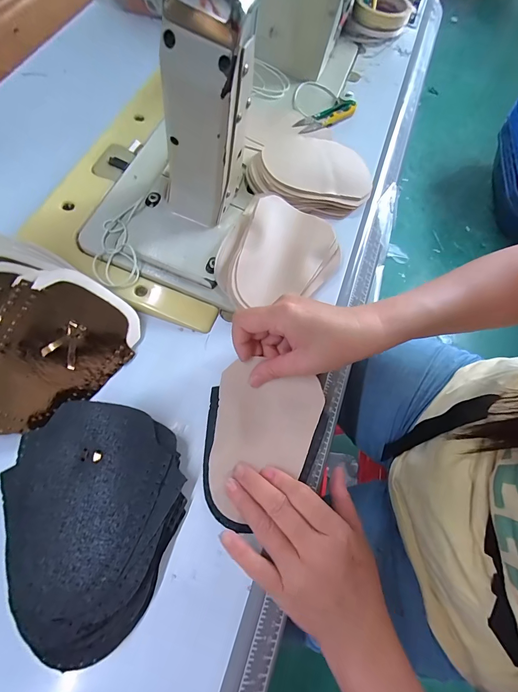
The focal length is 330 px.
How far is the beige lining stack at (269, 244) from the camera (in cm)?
33.6
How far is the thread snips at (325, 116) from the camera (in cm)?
44.3
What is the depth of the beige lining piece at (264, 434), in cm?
27.7
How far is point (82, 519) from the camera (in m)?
0.21
